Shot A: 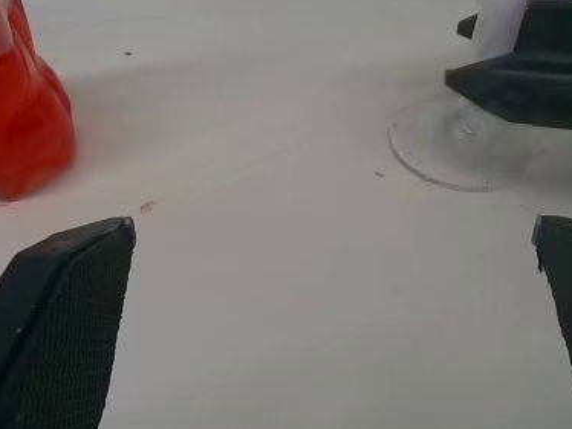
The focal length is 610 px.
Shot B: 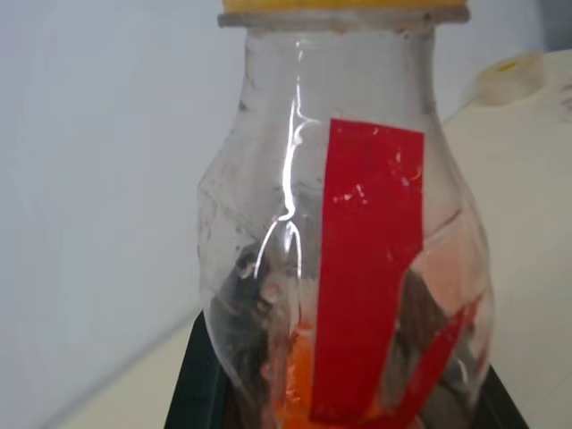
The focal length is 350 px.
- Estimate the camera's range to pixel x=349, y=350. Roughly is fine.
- The depth is 0.06 metres.
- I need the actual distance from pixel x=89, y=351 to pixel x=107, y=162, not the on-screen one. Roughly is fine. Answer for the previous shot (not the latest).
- About 0.20 metres.
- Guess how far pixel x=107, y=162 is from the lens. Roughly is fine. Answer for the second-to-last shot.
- Around 0.27 metres.
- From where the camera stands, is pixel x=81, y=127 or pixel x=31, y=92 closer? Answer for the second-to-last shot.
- Pixel x=31, y=92 is nearer.
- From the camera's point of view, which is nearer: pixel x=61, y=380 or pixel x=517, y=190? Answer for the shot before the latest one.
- That would be pixel x=61, y=380.
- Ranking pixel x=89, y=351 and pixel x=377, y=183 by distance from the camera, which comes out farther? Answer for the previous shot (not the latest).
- Pixel x=377, y=183 is deeper.
